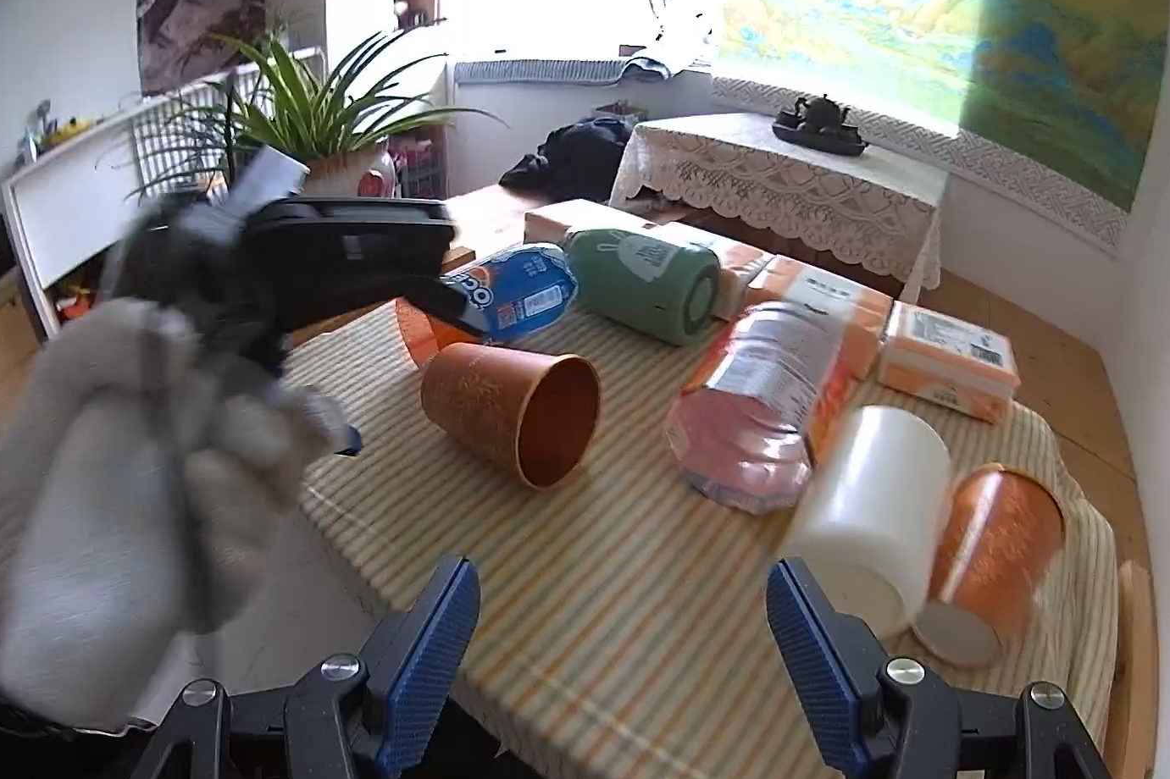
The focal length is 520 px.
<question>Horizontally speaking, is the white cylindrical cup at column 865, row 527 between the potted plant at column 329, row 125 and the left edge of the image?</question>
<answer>No.</answer>
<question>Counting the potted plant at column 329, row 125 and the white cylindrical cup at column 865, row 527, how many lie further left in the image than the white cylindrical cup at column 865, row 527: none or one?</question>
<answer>One.</answer>
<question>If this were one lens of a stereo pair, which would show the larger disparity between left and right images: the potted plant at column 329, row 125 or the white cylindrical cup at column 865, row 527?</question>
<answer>The white cylindrical cup.</answer>
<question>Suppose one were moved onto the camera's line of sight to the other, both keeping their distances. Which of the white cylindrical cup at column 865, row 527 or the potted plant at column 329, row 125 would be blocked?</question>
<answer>The potted plant.</answer>
